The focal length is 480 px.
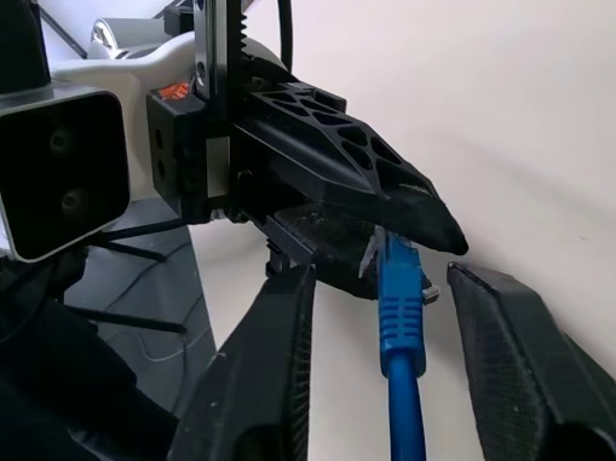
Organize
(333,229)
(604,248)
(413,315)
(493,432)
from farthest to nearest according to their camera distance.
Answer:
(604,248), (333,229), (413,315), (493,432)

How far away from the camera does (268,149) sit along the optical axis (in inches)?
5.40

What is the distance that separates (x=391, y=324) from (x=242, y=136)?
78 millimetres

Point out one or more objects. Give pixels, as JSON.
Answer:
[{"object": "blue ethernet cable", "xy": [402, 310]}]

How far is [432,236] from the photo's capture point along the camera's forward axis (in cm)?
10.9

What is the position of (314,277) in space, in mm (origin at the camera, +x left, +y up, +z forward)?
(-1, -10, 98)

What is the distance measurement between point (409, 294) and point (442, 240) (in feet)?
0.051

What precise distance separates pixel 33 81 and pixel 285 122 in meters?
0.074

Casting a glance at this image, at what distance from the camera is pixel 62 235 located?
0.466 feet

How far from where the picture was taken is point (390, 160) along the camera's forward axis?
0.410ft

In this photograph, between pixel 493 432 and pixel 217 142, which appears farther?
pixel 217 142

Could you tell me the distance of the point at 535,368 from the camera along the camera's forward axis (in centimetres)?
6.1

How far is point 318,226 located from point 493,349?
0.071 meters

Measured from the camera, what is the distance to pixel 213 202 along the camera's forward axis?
15.8cm

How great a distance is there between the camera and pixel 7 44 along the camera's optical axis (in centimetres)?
13.5

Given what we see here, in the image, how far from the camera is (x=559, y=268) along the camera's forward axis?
0.183 metres

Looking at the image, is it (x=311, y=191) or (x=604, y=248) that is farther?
(x=604, y=248)

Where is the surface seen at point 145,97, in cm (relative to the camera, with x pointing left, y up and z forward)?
(5.3, 4.4, 15.9)
